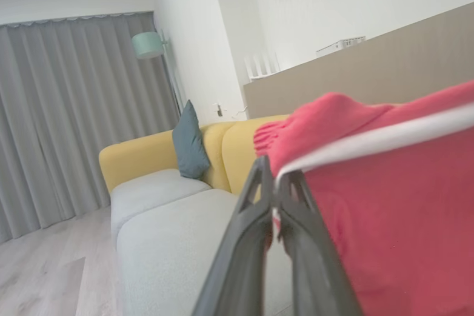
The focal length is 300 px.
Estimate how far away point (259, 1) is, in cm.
201.4
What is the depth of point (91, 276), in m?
1.70
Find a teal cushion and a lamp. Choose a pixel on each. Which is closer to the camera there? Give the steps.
Teal cushion: pixel (189, 141), depth ≈ 189.4 cm
Lamp: pixel (149, 45), depth ≈ 301.1 cm
Comparison: 189.4 < 301.1
Closer to the camera: teal cushion
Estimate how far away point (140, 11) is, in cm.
350.9
